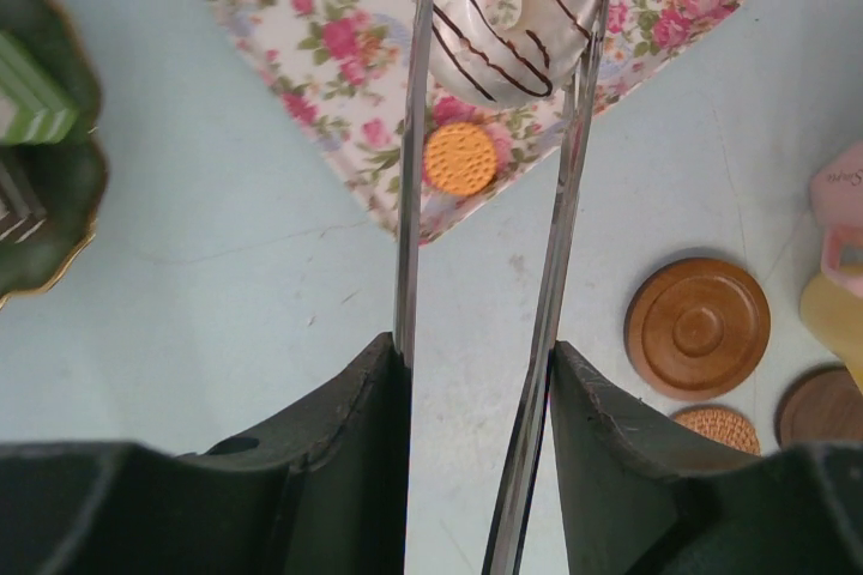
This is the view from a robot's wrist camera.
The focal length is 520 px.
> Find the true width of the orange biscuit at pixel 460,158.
48mm
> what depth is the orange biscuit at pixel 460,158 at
342mm
